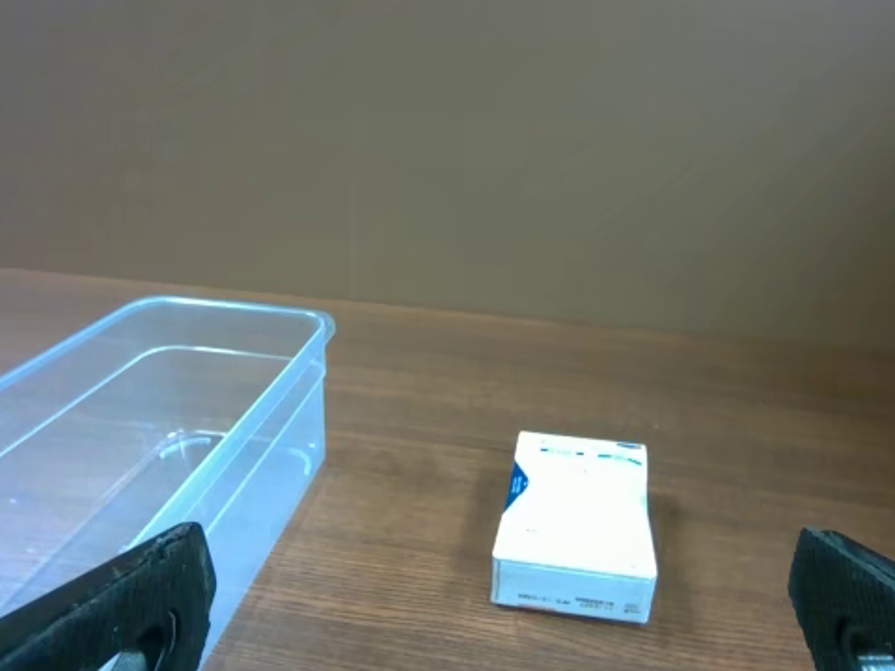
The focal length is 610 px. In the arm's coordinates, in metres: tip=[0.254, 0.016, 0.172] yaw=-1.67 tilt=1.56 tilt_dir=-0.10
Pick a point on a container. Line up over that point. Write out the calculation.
Container: pixel (148, 429)
Going straight down, the gripper lands: below the picture
Offset right in the picture ≈ -0.228 m
Offset up in the picture ≈ 0.248 m
Picture right, in the arm's axes = (cos(yaw), sin(yaw)) = (cos(-1.67), sin(-1.67)) = (-0.099, -0.995)
Picture up, in the arm's axes = (-sin(yaw), cos(yaw)) = (0.995, -0.099)
Move = offset right × picture right + offset up × picture up = -0.228 × (-0.099, -0.995) + 0.248 × (0.995, -0.099) = (0.269, 0.202) m
Target = tip + move = (0.254, 0.016) + (0.269, 0.202) = (0.523, 0.218) m
Length of the move = √(0.269² + 0.202²) = 0.336 m
Already lined up (within 0.02 m)? 0.336 ≥ 0.02, so no
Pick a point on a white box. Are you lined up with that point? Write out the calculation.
White box: pixel (575, 558)
Going straight down, the gripper lands: below the picture
Offset right in the picture ≈ 0.037 m
Offset up in the picture ≈ 0.148 m
Picture right, in the arm's axes = (cos(yaw), sin(yaw)) = (cos(-1.67), sin(-1.67)) = (-0.099, -0.995)
Picture up, in the arm's axes = (-sin(yaw), cos(yaw)) = (0.995, -0.099)
Move = offset right × picture right + offset up × picture up = 0.037 × (-0.099, -0.995) + 0.148 × (0.995, -0.099) = (0.144, -0.051) m
Target = tip + move = (0.254, 0.016) + (0.144, -0.051) = (0.398, -0.035) m
Length of the move = √(0.144² + (-0.051)²) = 0.153 m
Lined up (within 0.02 m)? 0.153 ≥ 0.02, so no
